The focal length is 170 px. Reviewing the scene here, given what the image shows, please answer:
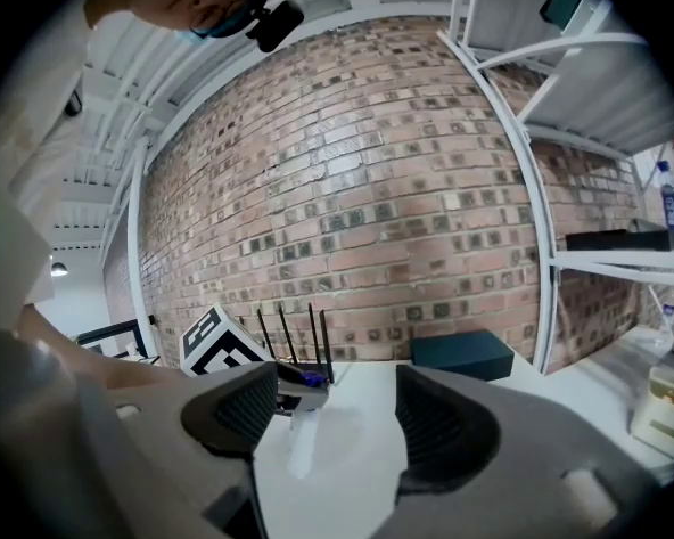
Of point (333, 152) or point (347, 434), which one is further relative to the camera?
point (333, 152)

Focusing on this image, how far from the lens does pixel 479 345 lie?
0.335 m

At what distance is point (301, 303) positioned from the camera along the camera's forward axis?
0.570 metres

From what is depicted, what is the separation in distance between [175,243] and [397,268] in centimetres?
118.1

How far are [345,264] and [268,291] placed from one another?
0.307 m

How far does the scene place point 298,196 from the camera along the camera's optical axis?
0.553 m

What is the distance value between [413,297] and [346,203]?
13.50 inches

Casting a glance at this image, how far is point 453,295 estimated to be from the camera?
0.432 m

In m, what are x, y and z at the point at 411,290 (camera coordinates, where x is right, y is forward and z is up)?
(0.213, 0.467, -0.057)

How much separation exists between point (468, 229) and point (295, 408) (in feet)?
1.838

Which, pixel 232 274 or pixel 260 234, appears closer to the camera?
pixel 260 234

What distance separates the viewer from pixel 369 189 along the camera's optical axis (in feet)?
1.598

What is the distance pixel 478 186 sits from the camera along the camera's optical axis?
0.394 meters

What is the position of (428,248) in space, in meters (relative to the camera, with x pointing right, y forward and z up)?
(0.255, 0.449, 0.059)

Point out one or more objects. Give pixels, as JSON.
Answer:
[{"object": "bottle", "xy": [301, 441]}]

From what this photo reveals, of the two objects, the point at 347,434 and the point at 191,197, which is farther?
the point at 191,197

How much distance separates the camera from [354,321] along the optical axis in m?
0.520

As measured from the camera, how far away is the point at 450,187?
1.377ft
